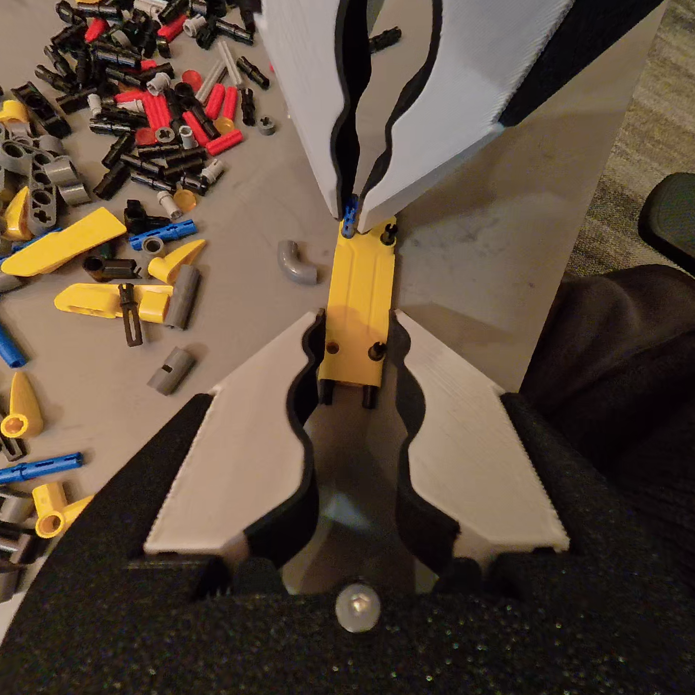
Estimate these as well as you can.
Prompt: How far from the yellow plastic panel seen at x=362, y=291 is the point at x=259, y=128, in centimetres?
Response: 8.7 cm

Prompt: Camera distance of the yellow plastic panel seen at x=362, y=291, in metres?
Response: 0.155 m

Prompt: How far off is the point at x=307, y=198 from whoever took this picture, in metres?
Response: 0.171 m

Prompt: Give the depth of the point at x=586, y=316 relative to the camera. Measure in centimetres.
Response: 26.2 cm

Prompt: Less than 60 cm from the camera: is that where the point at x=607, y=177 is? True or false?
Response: false

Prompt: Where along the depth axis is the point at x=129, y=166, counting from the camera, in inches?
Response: 6.3 in

